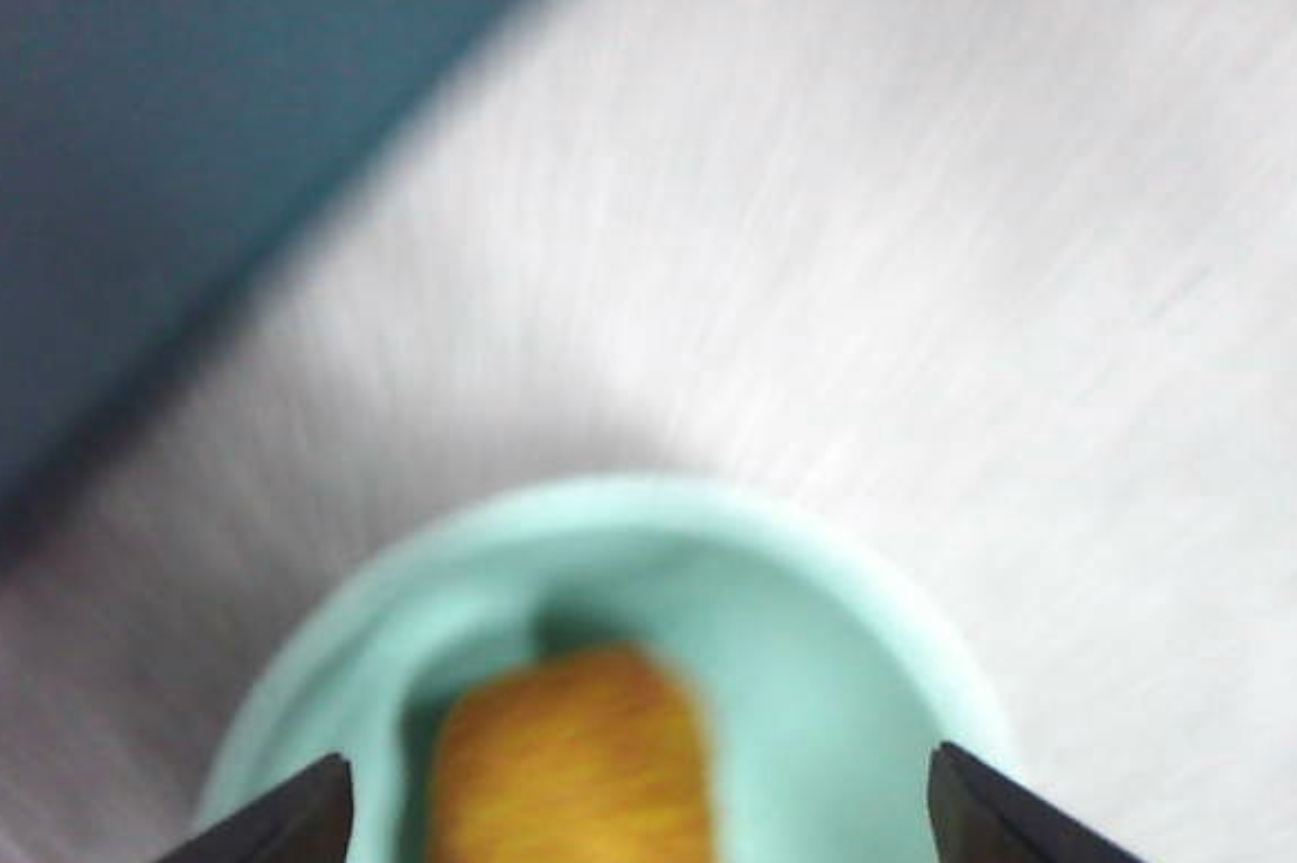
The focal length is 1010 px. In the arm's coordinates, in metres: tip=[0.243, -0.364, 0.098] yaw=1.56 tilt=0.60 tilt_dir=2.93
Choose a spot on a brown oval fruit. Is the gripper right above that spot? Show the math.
Brown oval fruit: at (575, 857)
Going straight down, the gripper lands at: (622, 776)
Offset right in the image: about -0.007 m
Offset up in the image: about -0.011 m
Image right, in the arm's axes = (cos(yaw), sin(yaw)) = (cos(1.56), sin(1.56)) = (0.011, 1.000)
Image up, in the arm's axes = (-sin(yaw), cos(yaw)) = (-1.000, 0.011)
Move = offset right * image right + offset up * image up = -0.007 * (0.011, 1.000) + (-0.011) * (-1.000, 0.011) = (0.011, -0.007) m
Goal = tip + move = (0.243, -0.364) + (0.011, -0.007) = (0.254, -0.371) m
Distance to move = sqrt(0.011^2 + (-0.007)^2) = 0.013 m
Lined up (within 0.02 m)? 0.013 < 0.02, so yes
